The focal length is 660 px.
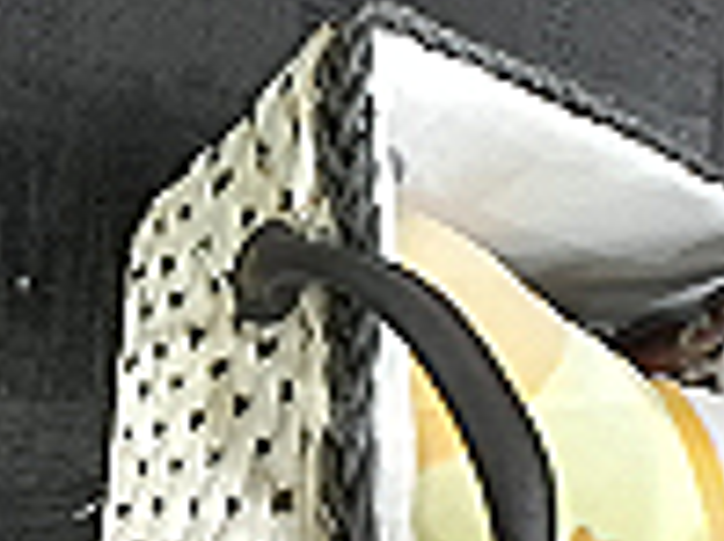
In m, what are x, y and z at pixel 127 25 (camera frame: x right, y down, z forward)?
(-0.153, -0.160, 0.440)

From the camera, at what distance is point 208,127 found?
0.47 m

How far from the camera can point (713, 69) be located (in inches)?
34.42

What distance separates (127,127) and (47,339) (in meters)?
0.14

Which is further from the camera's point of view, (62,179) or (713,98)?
(713,98)

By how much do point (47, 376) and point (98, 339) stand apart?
0.04 meters

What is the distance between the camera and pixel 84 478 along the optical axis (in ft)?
1.33

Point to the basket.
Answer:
(223, 405)

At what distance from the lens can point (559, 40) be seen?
695 millimetres

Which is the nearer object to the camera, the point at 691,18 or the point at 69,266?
the point at 69,266

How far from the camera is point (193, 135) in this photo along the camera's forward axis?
1.510ft

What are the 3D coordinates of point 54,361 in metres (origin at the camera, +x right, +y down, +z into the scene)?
(-0.188, 0.056, 0.401)

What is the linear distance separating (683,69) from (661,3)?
0.09m

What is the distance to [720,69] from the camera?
0.89 m

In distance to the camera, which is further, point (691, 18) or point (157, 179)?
point (691, 18)

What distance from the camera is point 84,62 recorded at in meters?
0.42

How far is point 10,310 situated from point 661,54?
0.76 metres

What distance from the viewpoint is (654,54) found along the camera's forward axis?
31.36 inches
